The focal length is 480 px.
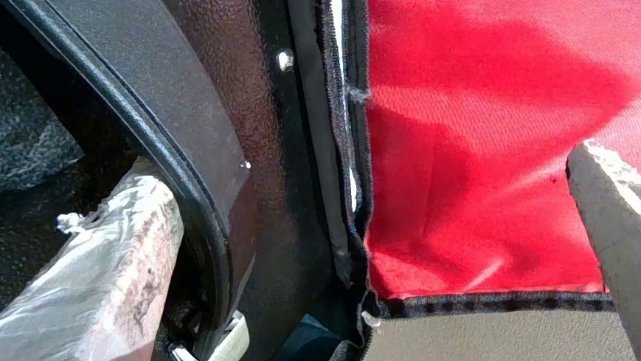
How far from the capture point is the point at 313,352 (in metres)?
0.256

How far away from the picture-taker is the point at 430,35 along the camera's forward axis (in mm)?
206

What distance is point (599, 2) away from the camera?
0.192 m

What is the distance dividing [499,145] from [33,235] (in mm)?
195

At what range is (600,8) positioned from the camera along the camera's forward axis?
0.193 meters

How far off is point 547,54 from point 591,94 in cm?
3.1

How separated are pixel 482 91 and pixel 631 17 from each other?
2.64 inches

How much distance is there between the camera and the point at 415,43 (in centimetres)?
20.9

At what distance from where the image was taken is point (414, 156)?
0.240 metres

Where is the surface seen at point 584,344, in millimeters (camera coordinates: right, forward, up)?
(180, 311, -112)

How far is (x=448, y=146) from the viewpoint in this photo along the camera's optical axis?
233mm

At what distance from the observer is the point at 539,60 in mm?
206

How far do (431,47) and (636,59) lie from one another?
91 mm

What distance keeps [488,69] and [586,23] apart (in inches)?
1.72

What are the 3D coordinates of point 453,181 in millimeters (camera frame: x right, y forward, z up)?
(69, 244, -1)

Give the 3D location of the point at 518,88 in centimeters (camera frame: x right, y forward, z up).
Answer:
(9.2, 21.5, 4.2)

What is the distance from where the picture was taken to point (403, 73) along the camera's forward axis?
0.218 m
